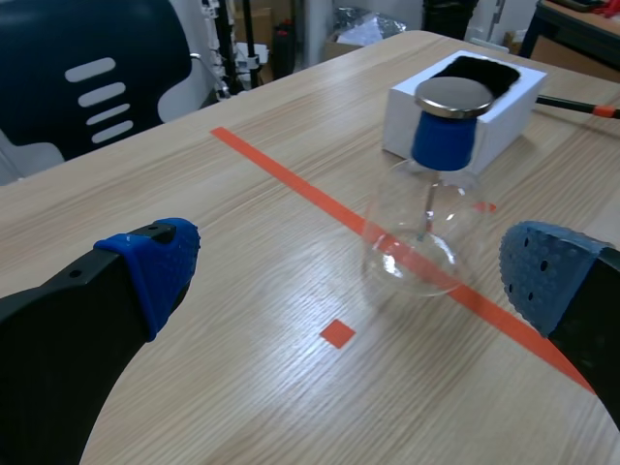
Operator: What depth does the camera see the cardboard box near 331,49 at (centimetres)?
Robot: 193.5
